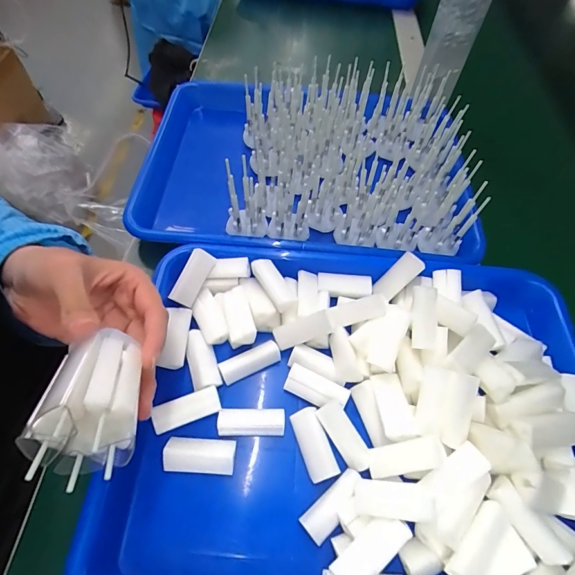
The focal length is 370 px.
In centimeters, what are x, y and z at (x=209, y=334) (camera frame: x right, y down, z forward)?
(-6.0, 3.6, 28.2)

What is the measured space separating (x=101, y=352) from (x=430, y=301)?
0.718 feet

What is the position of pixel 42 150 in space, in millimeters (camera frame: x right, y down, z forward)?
(-755, -421, 1131)

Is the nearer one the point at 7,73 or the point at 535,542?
the point at 535,542

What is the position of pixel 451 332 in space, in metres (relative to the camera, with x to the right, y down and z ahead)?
(0.123, 0.034, 0.276)

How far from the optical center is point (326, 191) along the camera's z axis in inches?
14.66

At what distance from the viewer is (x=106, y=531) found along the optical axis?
0.22 metres

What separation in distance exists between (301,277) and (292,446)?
131mm

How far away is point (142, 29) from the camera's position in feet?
3.47

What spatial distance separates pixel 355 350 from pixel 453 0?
38.4cm

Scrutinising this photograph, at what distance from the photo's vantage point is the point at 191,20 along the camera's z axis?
1.02m

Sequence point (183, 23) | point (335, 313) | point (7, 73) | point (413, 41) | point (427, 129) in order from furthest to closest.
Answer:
point (7, 73) > point (183, 23) > point (413, 41) > point (427, 129) > point (335, 313)

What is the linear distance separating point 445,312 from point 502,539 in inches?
5.47

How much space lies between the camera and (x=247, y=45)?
0.74 m

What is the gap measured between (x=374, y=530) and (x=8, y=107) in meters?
1.70

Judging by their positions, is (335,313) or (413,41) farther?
(413,41)

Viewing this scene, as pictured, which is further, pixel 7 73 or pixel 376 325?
pixel 7 73

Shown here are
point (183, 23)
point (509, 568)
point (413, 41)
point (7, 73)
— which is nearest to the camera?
point (509, 568)

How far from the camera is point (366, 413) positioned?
261mm

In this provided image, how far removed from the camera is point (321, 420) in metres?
0.26

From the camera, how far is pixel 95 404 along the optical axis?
166 mm

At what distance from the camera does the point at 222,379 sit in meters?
0.27

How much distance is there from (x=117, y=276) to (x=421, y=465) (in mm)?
225
